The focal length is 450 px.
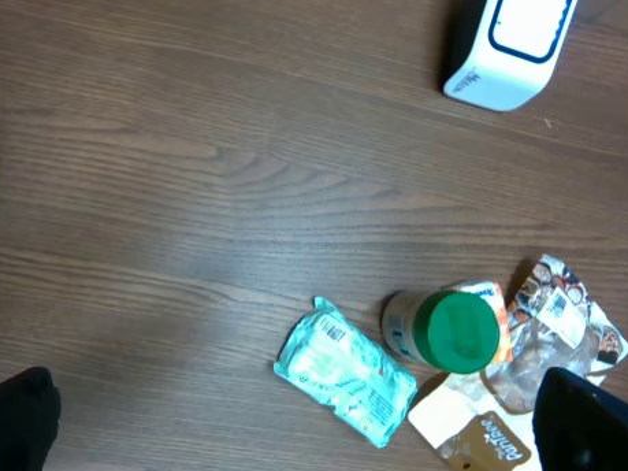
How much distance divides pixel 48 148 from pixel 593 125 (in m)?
0.58

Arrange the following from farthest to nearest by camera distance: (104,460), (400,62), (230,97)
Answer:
(400,62) > (230,97) > (104,460)

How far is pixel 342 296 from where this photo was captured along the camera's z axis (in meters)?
0.43

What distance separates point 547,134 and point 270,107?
31.8cm

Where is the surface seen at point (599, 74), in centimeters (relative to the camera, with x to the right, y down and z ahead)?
(33.6, -19.0, 55.2)

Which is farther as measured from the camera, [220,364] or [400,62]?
[400,62]

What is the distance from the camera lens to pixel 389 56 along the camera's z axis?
1.546 feet

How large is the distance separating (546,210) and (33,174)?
515 mm

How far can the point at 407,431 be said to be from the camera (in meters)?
0.43

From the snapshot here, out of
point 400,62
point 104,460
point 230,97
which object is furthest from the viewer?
point 400,62

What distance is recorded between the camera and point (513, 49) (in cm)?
43.4

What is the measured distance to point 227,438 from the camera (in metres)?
0.38

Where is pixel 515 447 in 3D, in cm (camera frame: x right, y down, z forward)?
(18.8, 19.9, 43.3)

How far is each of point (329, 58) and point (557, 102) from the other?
0.901 ft

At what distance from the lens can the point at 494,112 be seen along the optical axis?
1.645ft

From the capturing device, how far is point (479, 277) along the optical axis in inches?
18.63

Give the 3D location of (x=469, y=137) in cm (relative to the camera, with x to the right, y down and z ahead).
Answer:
(16.5, -10.4, 48.9)

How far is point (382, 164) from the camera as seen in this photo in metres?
0.46

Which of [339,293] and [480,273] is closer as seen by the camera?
[339,293]

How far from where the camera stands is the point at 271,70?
1.415 feet

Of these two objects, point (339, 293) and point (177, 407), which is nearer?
point (177, 407)

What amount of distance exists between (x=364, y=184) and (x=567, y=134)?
0.848 ft

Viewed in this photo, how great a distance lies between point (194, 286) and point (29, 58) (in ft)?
0.81
